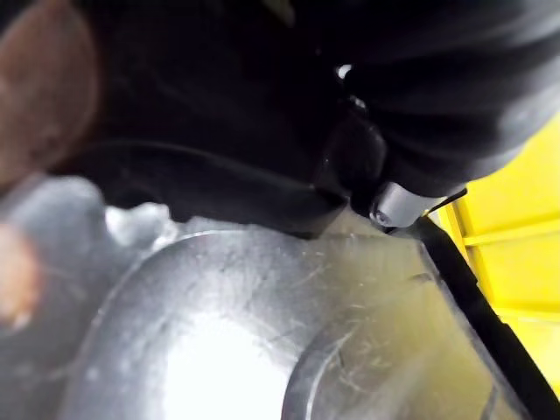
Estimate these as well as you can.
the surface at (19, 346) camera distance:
0.048 meters
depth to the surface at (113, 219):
0.063 meters
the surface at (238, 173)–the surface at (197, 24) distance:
0.036 meters
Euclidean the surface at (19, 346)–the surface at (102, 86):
0.054 meters
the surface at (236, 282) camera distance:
0.076 meters
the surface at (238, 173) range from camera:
0.080 meters
